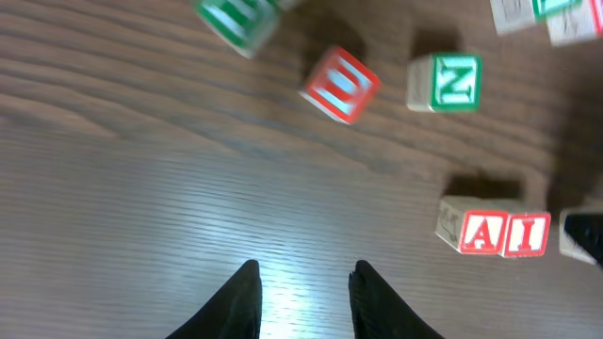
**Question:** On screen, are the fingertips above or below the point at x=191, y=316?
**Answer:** above

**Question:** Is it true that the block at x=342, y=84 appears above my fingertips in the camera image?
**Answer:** yes

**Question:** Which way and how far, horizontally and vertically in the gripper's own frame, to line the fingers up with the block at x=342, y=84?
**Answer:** 2.1 cm right, 4.1 cm up

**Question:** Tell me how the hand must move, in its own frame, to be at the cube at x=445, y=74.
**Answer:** 7.8 cm right, 4.6 cm up, 10.3 cm forward

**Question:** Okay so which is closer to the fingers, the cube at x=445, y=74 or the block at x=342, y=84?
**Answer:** the block

